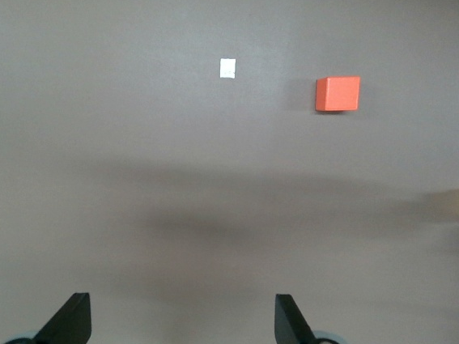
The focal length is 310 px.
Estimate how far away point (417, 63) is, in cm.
49.7
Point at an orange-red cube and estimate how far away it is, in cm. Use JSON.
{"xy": [336, 91], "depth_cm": 46.6}
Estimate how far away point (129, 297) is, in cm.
60.9
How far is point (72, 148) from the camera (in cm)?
54.4
